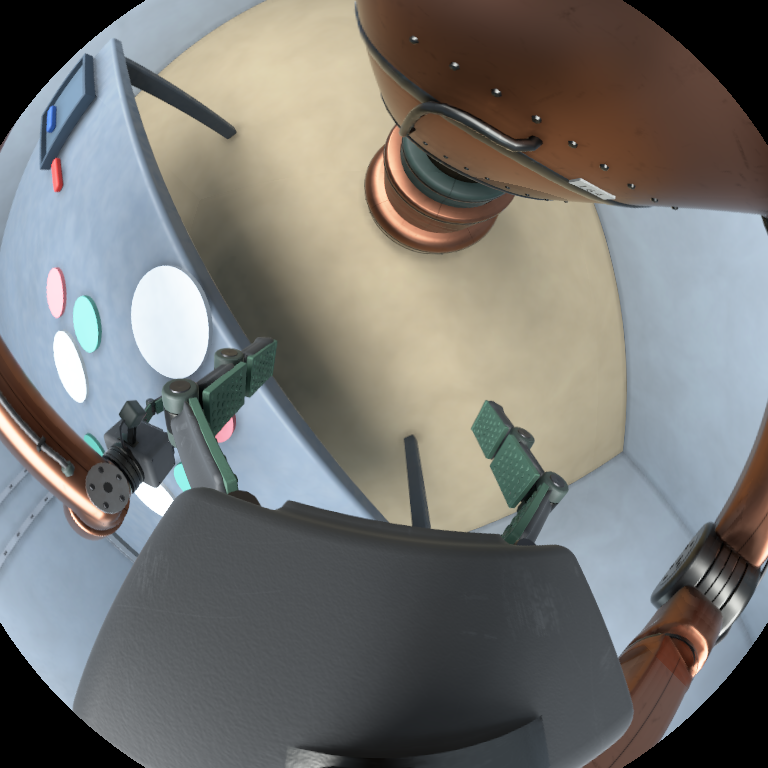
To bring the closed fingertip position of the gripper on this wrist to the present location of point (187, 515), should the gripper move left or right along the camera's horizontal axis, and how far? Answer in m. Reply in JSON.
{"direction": "left", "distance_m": 0.030}

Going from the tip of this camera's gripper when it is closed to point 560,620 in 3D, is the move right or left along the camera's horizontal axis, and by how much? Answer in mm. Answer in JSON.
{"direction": "right", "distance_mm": 35}

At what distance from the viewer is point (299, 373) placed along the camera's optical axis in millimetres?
1281

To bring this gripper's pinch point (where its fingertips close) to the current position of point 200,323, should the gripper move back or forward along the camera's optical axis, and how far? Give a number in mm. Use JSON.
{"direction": "forward", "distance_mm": 146}

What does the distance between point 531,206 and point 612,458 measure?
192.1 cm

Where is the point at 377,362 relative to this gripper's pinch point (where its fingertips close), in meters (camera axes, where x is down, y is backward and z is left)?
(-0.102, -1.088, 0.028)

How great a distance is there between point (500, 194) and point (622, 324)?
4.297 feet

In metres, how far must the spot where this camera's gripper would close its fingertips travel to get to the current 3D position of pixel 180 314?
0.340

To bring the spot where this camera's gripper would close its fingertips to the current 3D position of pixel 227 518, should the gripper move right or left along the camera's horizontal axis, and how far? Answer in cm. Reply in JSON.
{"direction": "left", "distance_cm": 2.4}

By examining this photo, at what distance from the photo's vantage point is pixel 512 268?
106.1cm

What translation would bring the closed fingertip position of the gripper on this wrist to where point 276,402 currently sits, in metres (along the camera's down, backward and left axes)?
(0.026, -0.218, 0.160)

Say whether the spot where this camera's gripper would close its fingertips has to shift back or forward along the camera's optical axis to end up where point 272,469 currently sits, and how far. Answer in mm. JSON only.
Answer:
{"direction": "forward", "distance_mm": 267}

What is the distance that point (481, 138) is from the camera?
151 millimetres

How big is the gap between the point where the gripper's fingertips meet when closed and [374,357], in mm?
1085

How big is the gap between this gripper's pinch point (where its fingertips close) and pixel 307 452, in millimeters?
298

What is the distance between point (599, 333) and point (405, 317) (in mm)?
1110

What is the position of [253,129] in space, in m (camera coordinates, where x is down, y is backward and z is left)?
(-1.177, -0.759, 0.604)

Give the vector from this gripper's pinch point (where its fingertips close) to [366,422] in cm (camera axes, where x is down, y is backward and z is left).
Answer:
(19.7, -122.6, 8.8)

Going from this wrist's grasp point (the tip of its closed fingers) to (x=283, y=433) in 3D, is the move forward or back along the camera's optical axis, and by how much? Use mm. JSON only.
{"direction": "forward", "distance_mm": 233}

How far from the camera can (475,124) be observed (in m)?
0.116
